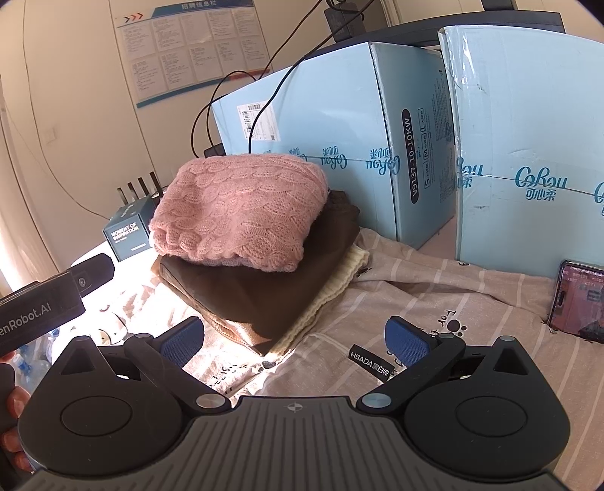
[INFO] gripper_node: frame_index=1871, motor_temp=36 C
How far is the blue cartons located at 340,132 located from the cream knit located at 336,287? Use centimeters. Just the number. 19.3
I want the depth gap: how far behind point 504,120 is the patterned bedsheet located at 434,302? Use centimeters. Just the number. 8.0
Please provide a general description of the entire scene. A stack of folded textiles, topped by a pink knitted item, rests on a patterned fabric surface. Large light blue cartons stand behind it, with dark cables hanging nearby and a printed chart on the wall. Black gripper parts occupy the foreground, and a phone is visible at the right edge.
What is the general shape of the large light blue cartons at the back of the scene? Rectangular, box-like
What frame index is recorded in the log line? The recorded frame index is 1871.
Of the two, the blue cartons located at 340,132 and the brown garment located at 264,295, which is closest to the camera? brown garment
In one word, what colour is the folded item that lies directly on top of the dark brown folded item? Pink
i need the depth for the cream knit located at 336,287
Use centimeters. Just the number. 29.7
